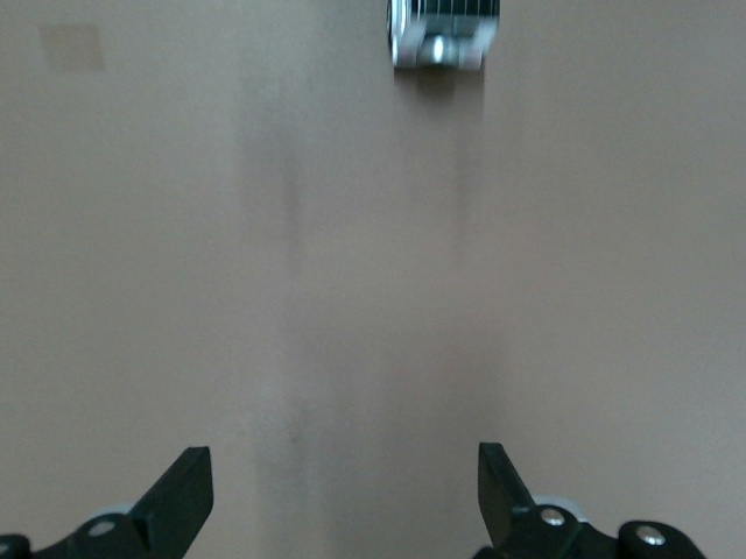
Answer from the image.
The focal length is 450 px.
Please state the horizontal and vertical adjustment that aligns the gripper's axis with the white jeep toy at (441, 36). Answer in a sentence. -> The gripper should go 1.7 inches to the right and 7.1 inches up.
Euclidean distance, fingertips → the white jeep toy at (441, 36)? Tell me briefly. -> Around 7.8 inches, I'd say.
